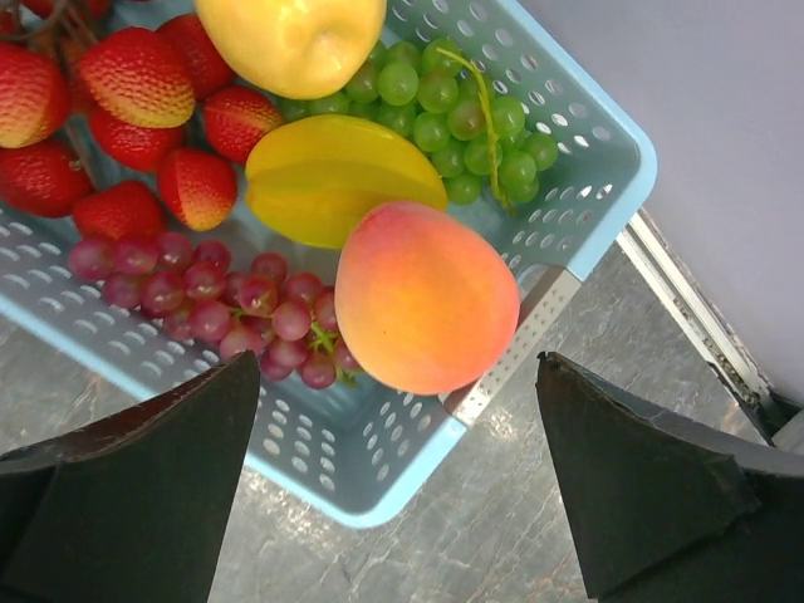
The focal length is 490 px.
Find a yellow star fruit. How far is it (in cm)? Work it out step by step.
Pixel: (332, 177)
Edge pixels: (252, 209), (415, 147)
Size in pixels = sqrt((415 - 252)^2 + (209 - 147)^2) = 174 px
Physical size ≈ 8.0 cm
Distance from the camera = focal length * physical size / size in pixels = 490 * 8.0 / 174 = 22.5 cm
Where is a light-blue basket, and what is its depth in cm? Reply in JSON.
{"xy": [376, 465], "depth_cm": 22.8}
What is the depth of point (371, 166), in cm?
22.4
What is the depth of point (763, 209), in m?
0.24
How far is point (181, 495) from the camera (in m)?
0.10
